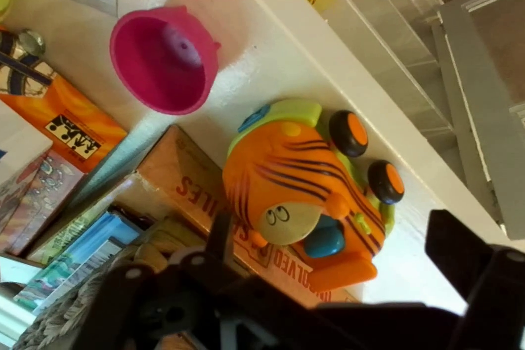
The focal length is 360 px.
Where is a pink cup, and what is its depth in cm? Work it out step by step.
Position in the image: (162, 61)
Edge pixels: (130, 92), (200, 22)
Size in pixels = √((200 − 130)² + (92 − 22)²) = 99 px
Actual size ≈ 5.8 cm
Depth = focal length × actual size / size in pixels = 360 × 5.8 / 99 = 21.1 cm
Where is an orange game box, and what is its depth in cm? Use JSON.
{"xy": [262, 256], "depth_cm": 27.6}
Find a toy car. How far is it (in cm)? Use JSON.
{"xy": [286, 172], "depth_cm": 19.7}
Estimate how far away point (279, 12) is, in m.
0.203
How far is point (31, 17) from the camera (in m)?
0.236
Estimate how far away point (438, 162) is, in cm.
28.0
